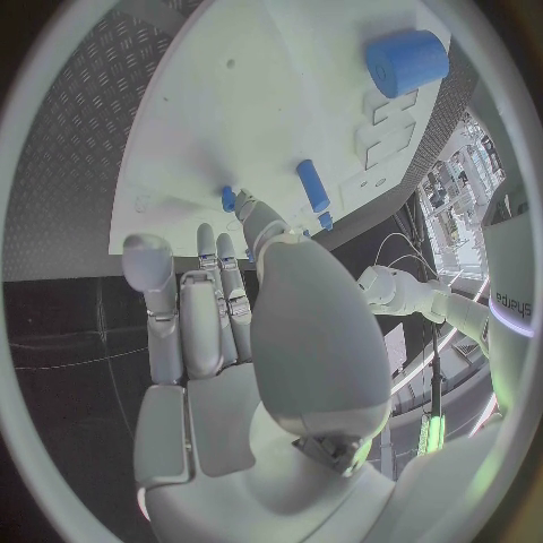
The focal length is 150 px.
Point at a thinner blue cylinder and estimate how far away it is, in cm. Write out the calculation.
Pixel: (319, 200)
Edge pixels: (303, 162), (323, 210)
Size in pixels = √((323 − 303)² + (210 − 162)²) = 52 px
True size ≈ 4.1 cm
Depth = focal length × true size / size in pixels = 150 × 4.1 / 52 = 11.8 cm
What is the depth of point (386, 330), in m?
0.84
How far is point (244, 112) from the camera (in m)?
0.08
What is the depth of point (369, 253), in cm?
68.3
